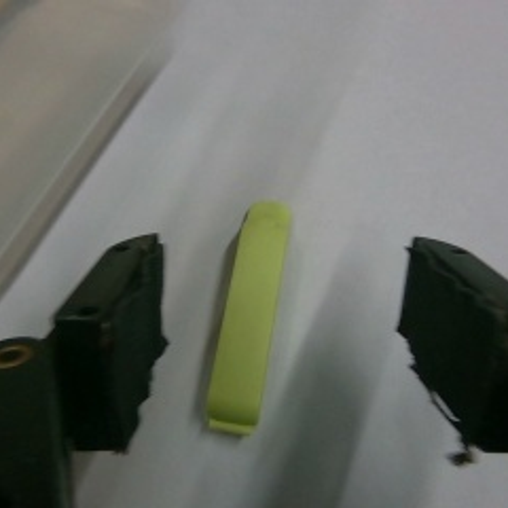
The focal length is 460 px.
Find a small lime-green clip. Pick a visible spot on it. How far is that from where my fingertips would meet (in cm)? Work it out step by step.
Where the fingertips would meet: pixel (283, 280), depth ≈ 11.2 cm
Small lime-green clip: pixel (248, 316), depth ≈ 11.4 cm
Ahead = object depth - fingertip depth = 11.4 - 11.2 = 0.2 cm
Right of the fingertips ≈ -0.8 cm
Down from the fingertips ≈ 0.9 cm
Total distance = sqrt(ahead^2 + right^2 + down^2) = sqrt(0.2^2 + (-0.8)^2 + 0.9^2) = 1.2 cm
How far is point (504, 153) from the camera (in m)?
0.152
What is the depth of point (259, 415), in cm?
10.6
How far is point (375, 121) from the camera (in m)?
0.158
